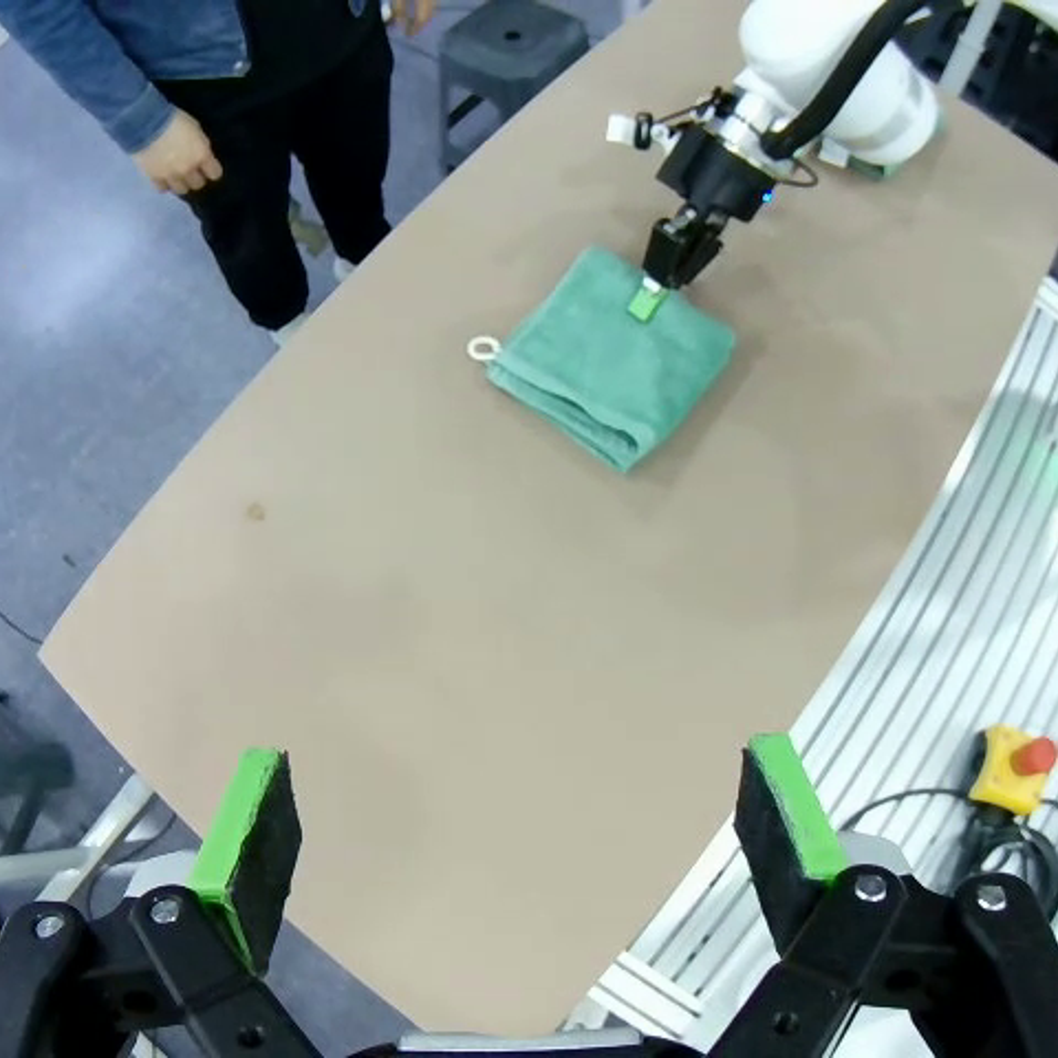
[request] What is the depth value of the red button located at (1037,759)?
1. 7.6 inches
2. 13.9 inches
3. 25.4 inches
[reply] 3. 25.4 inches
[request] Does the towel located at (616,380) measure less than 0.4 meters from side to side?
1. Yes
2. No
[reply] 1. Yes
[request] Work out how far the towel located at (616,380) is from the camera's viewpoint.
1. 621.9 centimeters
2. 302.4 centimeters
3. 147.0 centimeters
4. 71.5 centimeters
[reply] 4. 71.5 centimeters
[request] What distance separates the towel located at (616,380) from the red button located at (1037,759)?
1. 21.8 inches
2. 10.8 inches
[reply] 1. 21.8 inches
